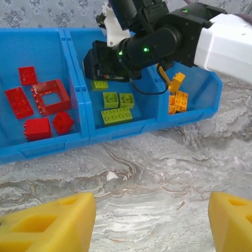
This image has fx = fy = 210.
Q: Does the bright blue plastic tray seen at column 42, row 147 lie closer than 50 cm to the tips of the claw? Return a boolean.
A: True
